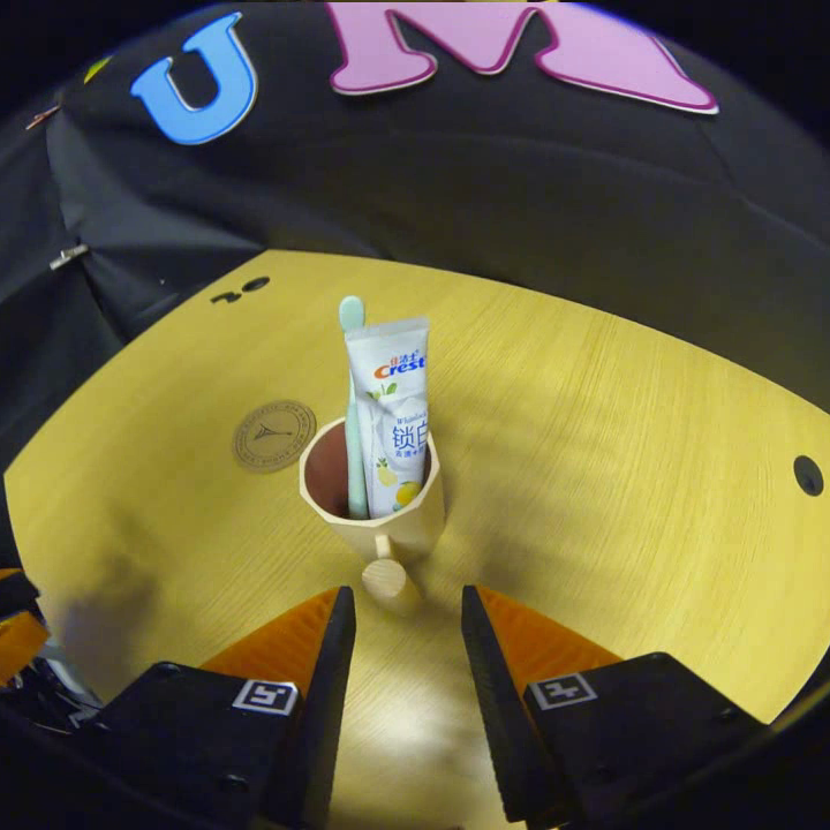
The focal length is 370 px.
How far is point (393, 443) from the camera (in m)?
0.188
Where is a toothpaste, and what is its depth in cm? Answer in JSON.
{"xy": [384, 347], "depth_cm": 17.3}
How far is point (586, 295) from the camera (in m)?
0.383
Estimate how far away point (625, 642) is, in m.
0.170
